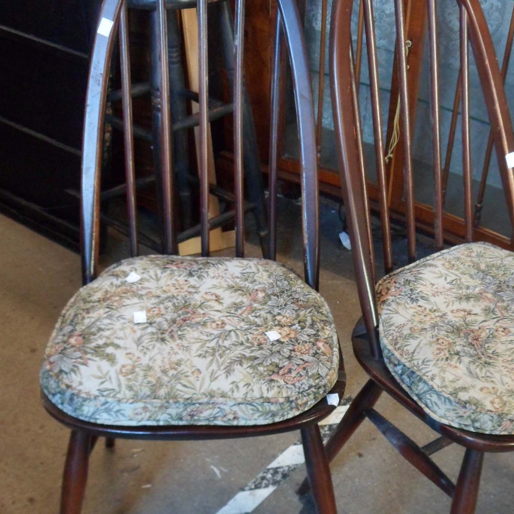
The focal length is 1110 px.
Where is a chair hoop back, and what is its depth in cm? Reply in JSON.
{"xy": [352, 116], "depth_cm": 150.0}
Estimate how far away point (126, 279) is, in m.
1.587
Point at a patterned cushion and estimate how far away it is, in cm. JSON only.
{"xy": [191, 345], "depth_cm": 148.8}
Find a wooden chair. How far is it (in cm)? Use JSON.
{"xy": [464, 296], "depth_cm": 159.3}
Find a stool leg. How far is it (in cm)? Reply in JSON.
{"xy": [247, 135], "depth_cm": 218.5}
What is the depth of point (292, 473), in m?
1.900
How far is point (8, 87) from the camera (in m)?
2.393
